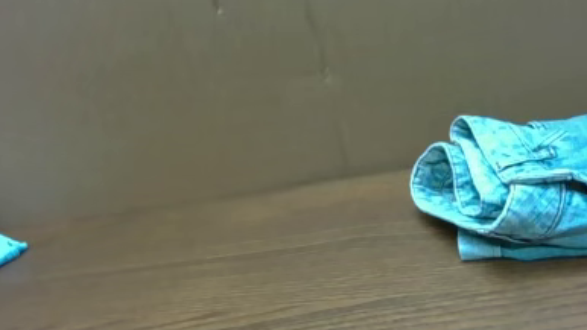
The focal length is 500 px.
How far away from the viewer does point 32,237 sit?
74.8cm

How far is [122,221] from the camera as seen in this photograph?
0.713m

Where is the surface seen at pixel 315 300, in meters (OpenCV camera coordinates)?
(0.020, 0.118, 0.423)

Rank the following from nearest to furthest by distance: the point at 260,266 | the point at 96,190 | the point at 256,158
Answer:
the point at 260,266, the point at 256,158, the point at 96,190

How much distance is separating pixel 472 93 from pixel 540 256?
248mm

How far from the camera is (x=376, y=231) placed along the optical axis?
19.78 inches

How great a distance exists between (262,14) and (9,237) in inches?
20.66

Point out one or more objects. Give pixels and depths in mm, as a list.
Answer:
- brown wall (146, 58): 625 mm

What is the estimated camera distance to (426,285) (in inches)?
15.82

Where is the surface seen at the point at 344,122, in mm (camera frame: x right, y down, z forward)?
(65, -53, 621)

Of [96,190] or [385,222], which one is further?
[96,190]

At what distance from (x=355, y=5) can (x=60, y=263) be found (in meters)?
0.481

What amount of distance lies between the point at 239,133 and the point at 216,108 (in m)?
0.042

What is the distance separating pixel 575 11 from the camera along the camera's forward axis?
0.518m

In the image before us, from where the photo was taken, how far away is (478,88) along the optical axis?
0.573 metres

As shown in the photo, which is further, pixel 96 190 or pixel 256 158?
pixel 96 190

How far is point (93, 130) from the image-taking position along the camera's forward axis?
68.8 centimetres

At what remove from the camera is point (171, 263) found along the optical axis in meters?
0.556
